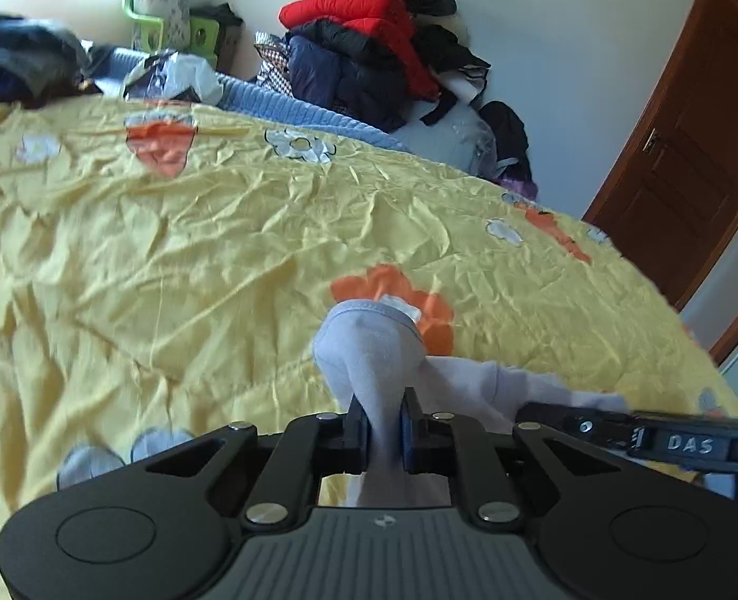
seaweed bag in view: No.
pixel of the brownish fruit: Not in the image.
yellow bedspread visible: Yes.
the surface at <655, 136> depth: 1.5 metres.
